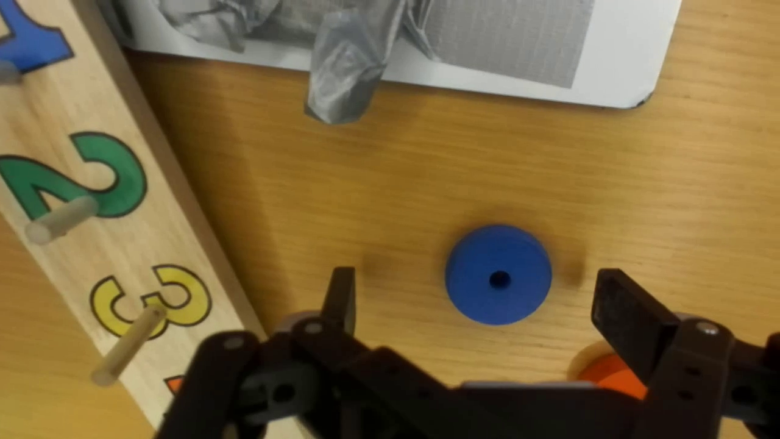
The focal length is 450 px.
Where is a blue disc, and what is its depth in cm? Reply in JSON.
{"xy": [478, 293], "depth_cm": 15.8}
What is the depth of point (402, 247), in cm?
16.3
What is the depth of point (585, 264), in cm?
16.3
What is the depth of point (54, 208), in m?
0.139
